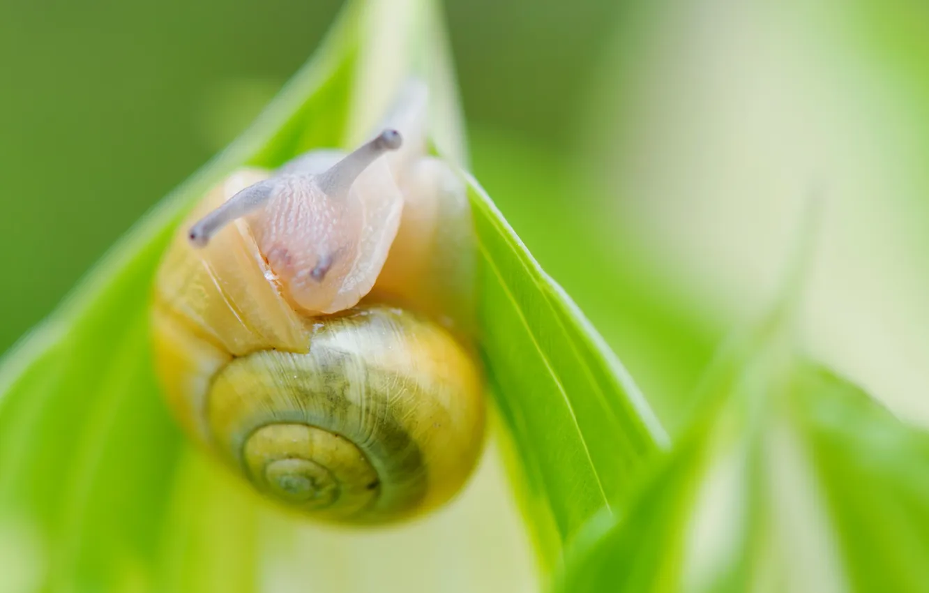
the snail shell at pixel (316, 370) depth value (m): 0.066
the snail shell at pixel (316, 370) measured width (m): 0.019
